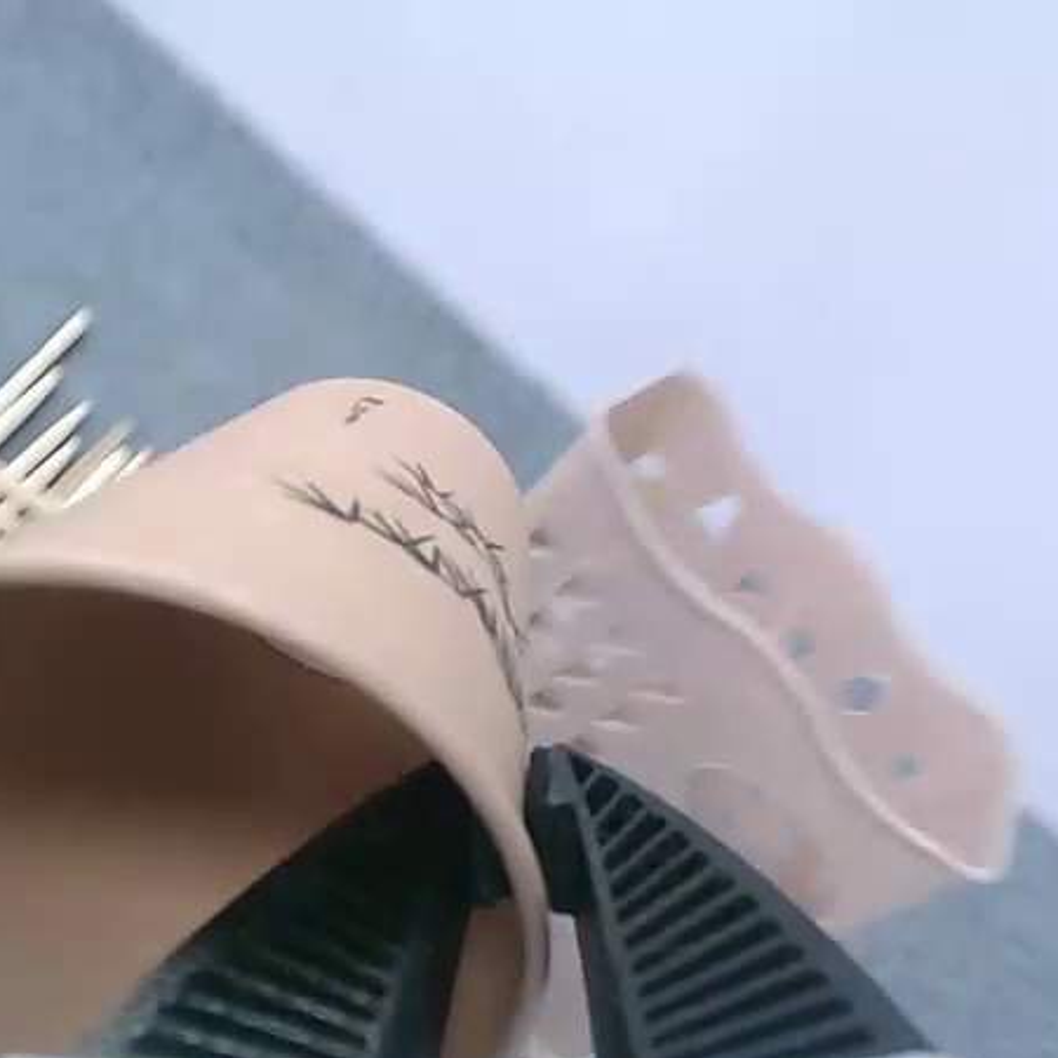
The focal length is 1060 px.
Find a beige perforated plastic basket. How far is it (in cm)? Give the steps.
Location: (718, 652)
Opposite edges: (546, 479), (918, 900)
Apparent size = sqrt((918 - 546)**2 + (900 - 479)**2) = 562 px
Actual size ~ 13.5 cm
Depth = focal length * actual size / apparent size = 1060 * 13.5 / 562 = 25.5 cm
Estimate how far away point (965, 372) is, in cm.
51.4
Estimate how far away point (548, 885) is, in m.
0.115
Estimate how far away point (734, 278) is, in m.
0.511
